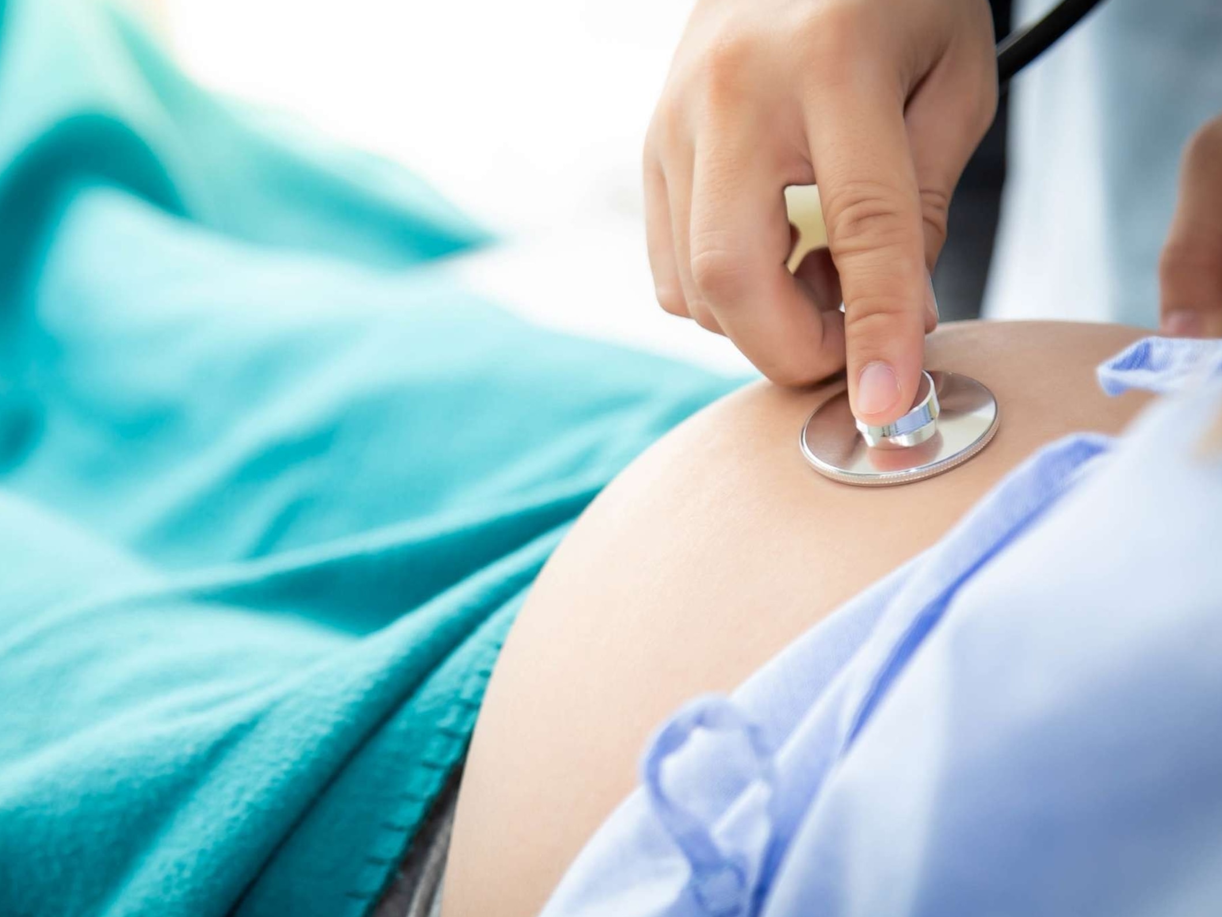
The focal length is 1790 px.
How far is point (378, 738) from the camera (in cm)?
44.1
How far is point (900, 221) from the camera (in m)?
0.40
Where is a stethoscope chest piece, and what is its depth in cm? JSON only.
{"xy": [905, 439], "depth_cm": 40.7}
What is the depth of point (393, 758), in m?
0.44
